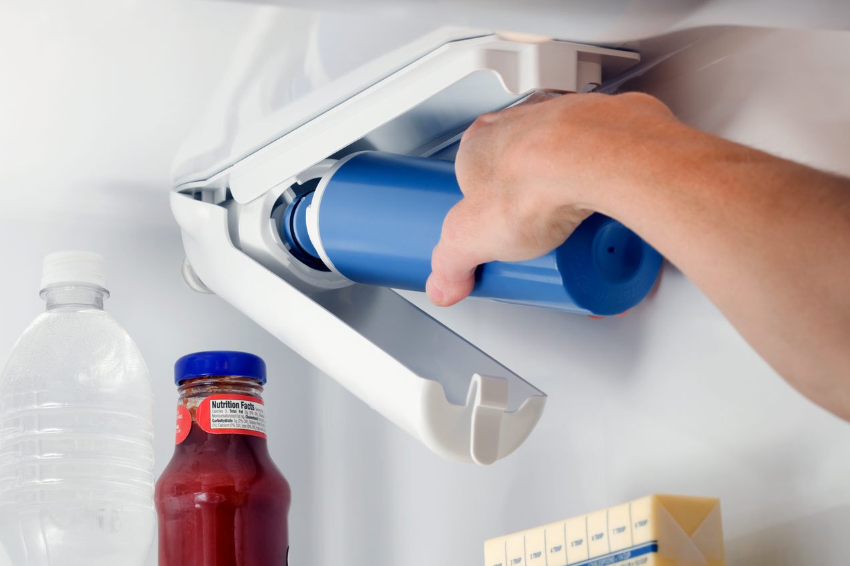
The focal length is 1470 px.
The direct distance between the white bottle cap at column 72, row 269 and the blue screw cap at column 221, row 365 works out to 3.8 inches.
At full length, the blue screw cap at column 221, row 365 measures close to 1.9 inches.
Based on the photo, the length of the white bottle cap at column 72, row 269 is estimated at 1.3 inches.
